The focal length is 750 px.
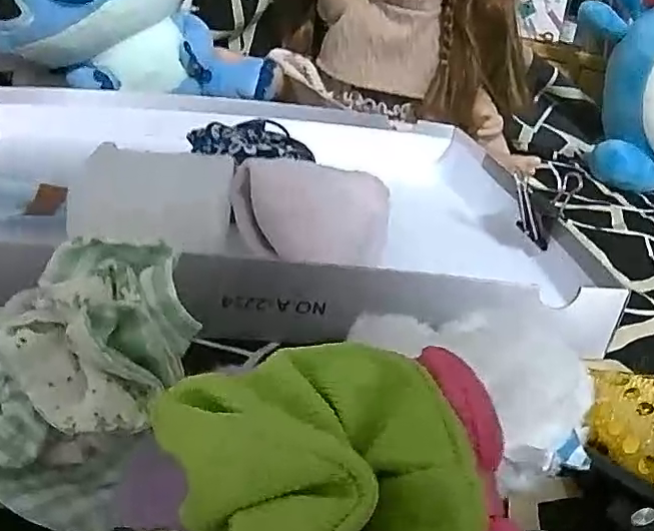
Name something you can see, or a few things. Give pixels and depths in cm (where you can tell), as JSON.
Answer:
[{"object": "white box", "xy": [400, 306]}, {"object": "green velvet scrunchie", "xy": [318, 519], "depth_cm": 11.8}]

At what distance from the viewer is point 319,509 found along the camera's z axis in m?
0.119

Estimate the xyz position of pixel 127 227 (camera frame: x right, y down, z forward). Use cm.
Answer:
(-6.7, -1.4, 24.8)

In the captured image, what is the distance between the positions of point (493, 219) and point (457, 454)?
0.296 m

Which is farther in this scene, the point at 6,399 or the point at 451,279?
the point at 451,279

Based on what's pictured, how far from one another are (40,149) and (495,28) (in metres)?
0.316

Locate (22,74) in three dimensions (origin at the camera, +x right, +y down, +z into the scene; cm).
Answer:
(-21.0, -13.8, 48.1)

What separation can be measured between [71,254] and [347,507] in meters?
0.086

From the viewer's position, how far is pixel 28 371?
0.157 m

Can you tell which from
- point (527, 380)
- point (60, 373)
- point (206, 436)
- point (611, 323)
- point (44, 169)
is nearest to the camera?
point (206, 436)

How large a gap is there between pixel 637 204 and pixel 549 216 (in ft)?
0.674

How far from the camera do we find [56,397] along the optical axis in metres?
0.157

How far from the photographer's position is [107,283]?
16.1 centimetres

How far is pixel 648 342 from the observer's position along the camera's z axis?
33.1 cm

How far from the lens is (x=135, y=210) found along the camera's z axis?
25.1 centimetres

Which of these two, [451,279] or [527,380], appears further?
[451,279]

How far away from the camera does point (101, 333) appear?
0.511 ft

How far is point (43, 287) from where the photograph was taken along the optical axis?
16.0cm
